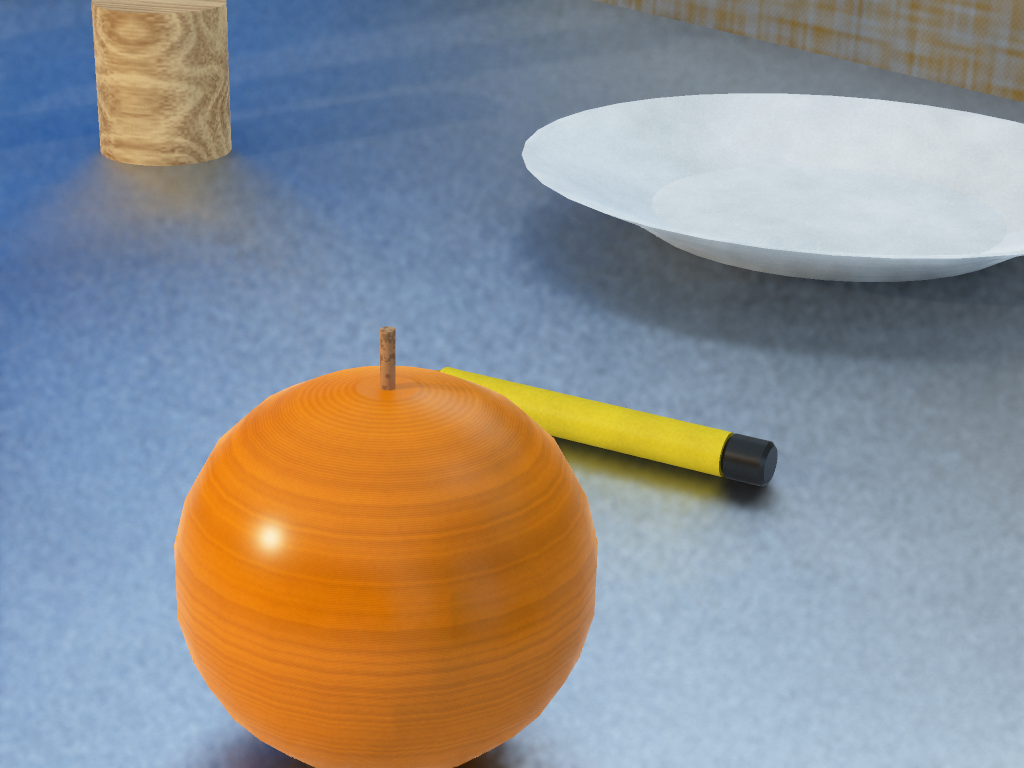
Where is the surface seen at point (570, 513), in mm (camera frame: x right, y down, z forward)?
(9, 21, 283)

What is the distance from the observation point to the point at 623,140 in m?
0.653

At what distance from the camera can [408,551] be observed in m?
0.263

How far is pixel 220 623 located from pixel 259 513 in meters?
0.019

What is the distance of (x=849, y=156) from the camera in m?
0.669

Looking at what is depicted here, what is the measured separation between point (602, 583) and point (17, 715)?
120mm

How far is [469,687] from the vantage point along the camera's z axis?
0.882 feet

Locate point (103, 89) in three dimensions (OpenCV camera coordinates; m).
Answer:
(-0.153, -0.110, 0.654)

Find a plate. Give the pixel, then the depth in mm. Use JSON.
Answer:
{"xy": [799, 181], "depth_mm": 645}

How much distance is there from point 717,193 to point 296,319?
189 mm

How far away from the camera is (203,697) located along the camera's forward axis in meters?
0.319

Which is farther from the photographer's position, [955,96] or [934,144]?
[955,96]

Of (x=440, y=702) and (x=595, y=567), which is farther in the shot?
(x=595, y=567)

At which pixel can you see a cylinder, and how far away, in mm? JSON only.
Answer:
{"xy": [162, 80], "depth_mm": 644}

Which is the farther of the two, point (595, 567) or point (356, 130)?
point (356, 130)

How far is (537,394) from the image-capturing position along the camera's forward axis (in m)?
0.430

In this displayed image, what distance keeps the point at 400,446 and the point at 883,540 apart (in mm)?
153

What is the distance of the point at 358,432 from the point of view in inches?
10.74

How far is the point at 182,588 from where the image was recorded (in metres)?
0.282
